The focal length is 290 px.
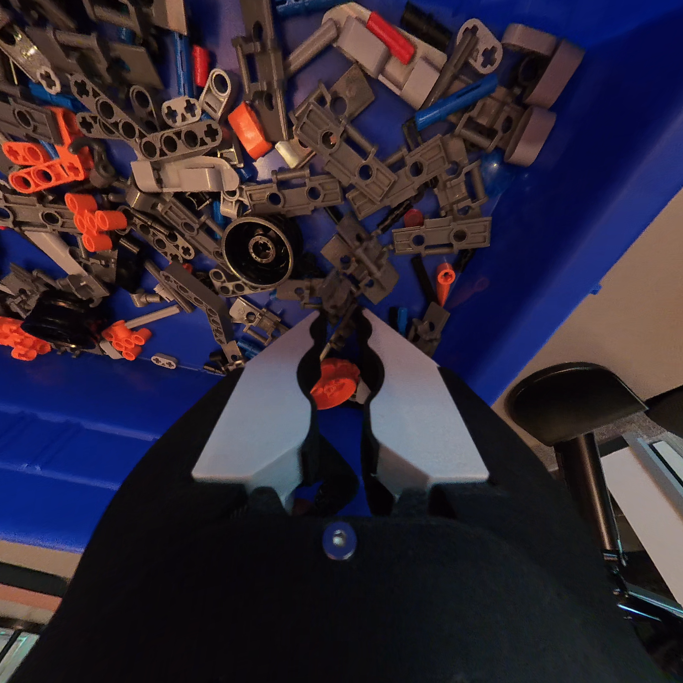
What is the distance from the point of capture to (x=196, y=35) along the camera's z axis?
0.309ft

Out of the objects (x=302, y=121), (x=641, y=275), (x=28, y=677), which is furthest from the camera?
(x=641, y=275)

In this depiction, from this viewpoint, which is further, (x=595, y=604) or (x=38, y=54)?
(x=38, y=54)

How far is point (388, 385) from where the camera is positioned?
8.7cm

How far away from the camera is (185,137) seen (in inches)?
3.88

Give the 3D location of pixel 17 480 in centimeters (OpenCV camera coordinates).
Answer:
(-15.0, 6.4, 13.2)

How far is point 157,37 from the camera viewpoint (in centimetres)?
9.4

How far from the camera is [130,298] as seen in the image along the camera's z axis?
162mm

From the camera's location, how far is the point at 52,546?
4.74 inches

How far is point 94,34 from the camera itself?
0.281 feet

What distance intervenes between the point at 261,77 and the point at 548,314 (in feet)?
0.39

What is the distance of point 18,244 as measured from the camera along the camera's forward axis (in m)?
0.15

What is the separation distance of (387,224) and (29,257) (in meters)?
0.19

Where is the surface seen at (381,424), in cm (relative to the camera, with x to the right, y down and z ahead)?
(1.1, 2.2, 7.5)

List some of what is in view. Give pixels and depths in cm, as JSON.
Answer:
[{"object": "black wheel", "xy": [258, 253], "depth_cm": 12.7}, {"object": "blue bin", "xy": [536, 295], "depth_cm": 8.9}, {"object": "orange gear", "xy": [332, 384], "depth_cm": 16.1}]

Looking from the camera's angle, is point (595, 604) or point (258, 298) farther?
point (258, 298)

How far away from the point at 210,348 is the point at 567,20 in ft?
0.65

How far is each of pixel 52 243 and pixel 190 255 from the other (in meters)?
0.07
